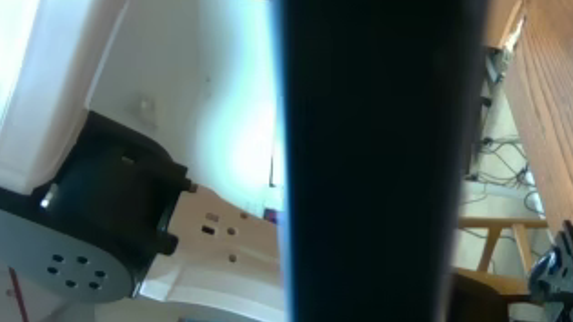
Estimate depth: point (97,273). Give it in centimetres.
I'd estimate 34.5 cm.
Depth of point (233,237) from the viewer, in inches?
Maybe 14.7 in.
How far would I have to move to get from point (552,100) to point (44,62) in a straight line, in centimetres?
My estimate is 56.0 cm.
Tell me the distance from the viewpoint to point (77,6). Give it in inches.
About 10.1 in.
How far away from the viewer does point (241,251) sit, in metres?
Around 0.370 m.
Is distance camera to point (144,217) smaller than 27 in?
yes
